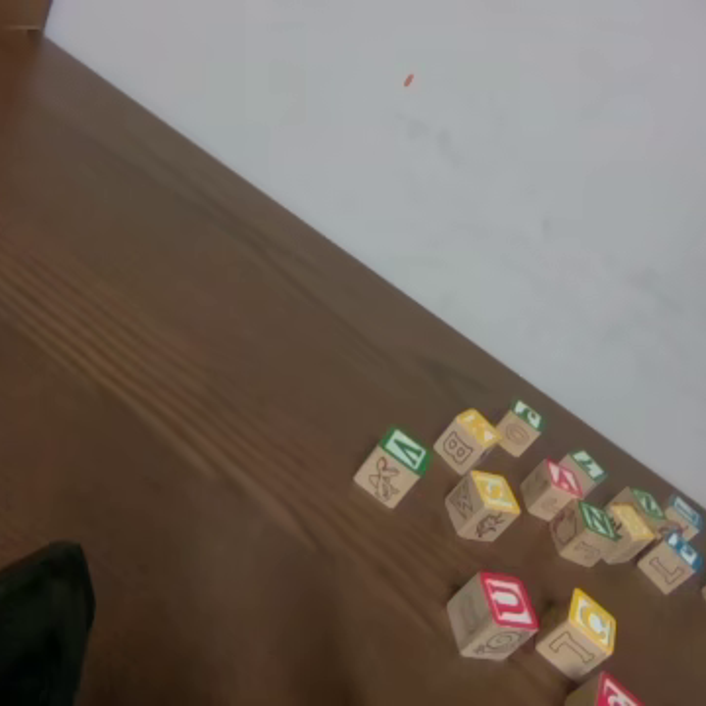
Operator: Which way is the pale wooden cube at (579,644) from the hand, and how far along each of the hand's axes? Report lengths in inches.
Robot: 3.8in to the right / 8.5in down / 6.5in forward
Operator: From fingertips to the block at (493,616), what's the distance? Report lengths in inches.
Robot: About 9.4in
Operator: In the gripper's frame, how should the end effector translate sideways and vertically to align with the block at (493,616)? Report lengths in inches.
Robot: 1.8in to the right / 7.1in down
